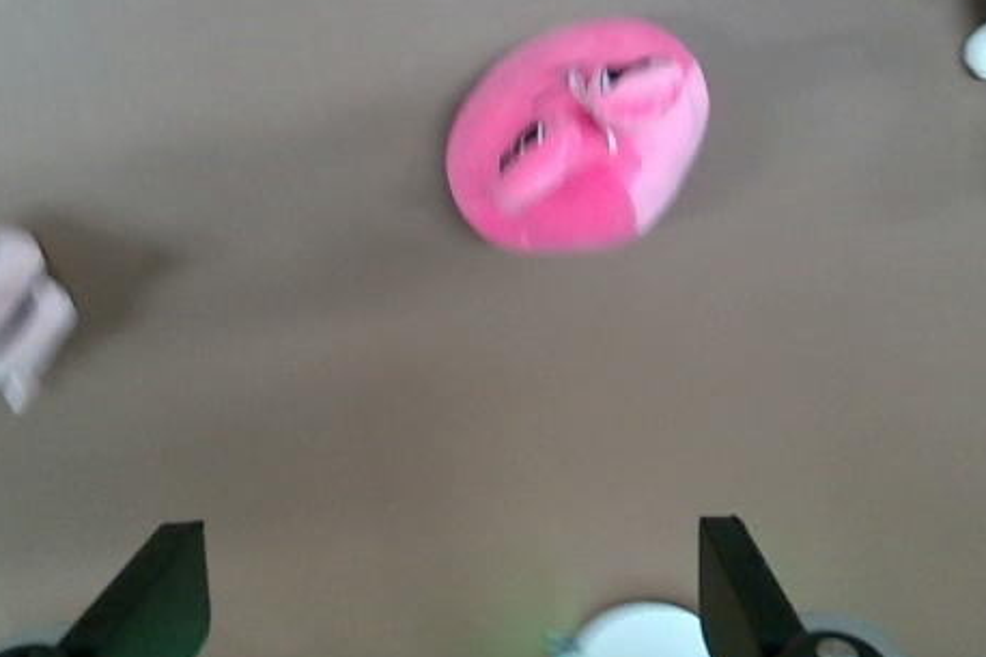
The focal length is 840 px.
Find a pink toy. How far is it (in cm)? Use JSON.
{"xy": [573, 147], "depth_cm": 47.7}
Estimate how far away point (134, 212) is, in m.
0.682
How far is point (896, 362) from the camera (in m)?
0.702
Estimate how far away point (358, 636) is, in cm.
80.5
